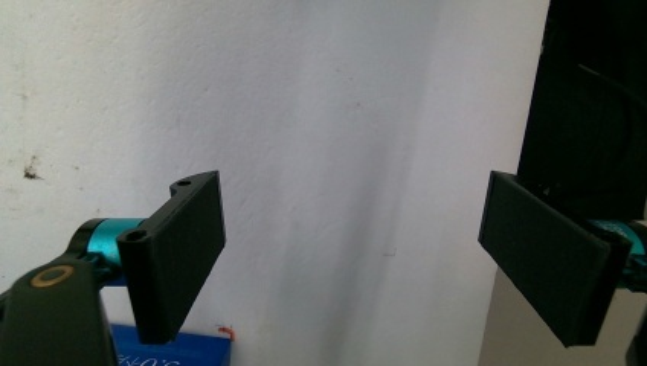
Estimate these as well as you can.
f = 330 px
Measured from the camera, the spot at <86, 75> is 6.6 inches away.
Checking the spot at <402, 276> against the spot at <534, 157>, the farther from the camera turns out to be the spot at <534, 157>.
The actual distance between the spot at <450, 281> and the spot at <511, 48> is close to 5.0 inches.
Along the camera's viewing axis, the spot at <473, 81> is 6.6 inches out.
The spot at <534, 157> lies at a distance from the spot at <86, 75> of about 12.9 inches.
